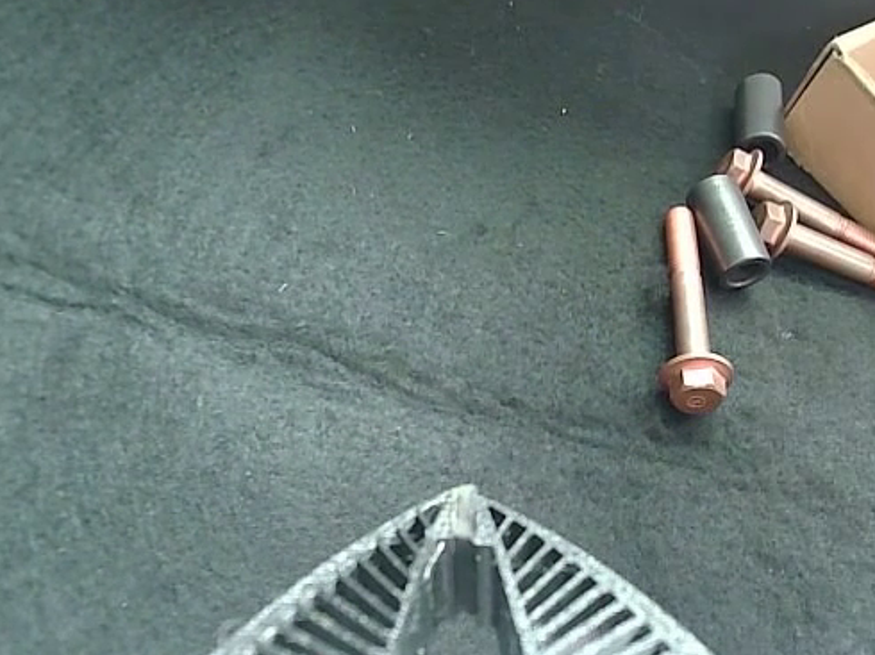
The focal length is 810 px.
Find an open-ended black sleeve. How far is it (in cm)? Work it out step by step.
Position in the image: (733, 232)
Endpoints: (705, 179), (751, 282)
Size in the image = √((751 - 705)² + (282 - 179)²) = 113 px
Real size ≈ 3.7 cm
Depth = focal length · real size / size in the image = 810 · 3.7 / 113 = 26.5 cm
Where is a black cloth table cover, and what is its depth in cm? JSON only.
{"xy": [254, 184], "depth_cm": 22.4}
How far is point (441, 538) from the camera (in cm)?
12.2
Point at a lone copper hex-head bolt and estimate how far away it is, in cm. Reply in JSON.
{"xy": [684, 318], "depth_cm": 23.5}
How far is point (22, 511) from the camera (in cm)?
16.6
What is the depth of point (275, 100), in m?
0.240
